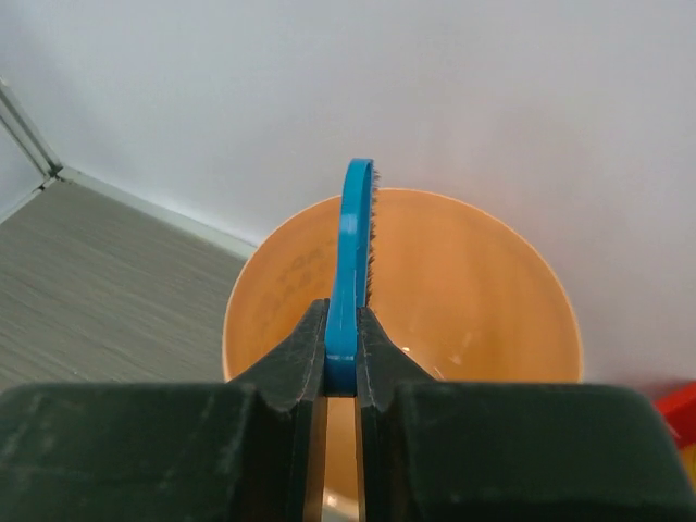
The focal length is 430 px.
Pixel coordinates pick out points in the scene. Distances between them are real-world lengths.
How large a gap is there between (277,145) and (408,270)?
188 mm

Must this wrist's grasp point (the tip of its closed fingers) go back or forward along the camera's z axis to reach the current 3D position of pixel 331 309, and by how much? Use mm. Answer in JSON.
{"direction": "back", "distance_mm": 23}

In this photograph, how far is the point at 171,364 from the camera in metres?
0.51

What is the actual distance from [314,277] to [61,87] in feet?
1.49

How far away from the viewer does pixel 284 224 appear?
309 millimetres

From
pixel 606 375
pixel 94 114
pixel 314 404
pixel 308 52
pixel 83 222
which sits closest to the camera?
pixel 314 404

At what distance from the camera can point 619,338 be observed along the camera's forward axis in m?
0.43

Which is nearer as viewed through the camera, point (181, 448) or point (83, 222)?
point (181, 448)

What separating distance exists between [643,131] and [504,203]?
0.382ft

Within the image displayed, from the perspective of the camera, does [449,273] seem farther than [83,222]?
No

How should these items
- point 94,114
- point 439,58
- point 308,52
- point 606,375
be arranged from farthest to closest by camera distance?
1. point 94,114
2. point 606,375
3. point 308,52
4. point 439,58

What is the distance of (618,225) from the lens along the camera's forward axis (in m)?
0.34

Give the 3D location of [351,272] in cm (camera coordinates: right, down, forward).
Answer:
(0.1, 0.4, 14.8)

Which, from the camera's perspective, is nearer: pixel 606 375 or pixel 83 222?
pixel 606 375

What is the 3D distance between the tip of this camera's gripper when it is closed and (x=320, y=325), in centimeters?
3.1

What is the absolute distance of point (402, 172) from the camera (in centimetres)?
39.6

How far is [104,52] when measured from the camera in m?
0.46

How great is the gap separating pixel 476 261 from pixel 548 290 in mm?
71

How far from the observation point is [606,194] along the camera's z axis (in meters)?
0.32

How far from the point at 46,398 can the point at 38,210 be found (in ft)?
2.54

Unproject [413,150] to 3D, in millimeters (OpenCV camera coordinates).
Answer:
(56, -96, 371)

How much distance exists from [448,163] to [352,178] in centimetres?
21.0

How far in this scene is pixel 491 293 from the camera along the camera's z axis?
14.74 inches

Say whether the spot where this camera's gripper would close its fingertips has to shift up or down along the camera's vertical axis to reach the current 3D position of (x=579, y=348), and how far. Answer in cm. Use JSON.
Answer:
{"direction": "down", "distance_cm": 3.9}

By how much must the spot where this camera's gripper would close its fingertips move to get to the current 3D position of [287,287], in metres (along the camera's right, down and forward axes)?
(-0.047, 0.004, 0.195)

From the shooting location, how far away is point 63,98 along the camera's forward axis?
22.14 inches

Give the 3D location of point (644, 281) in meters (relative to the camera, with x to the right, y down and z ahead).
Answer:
(0.255, 0.018, 0.365)
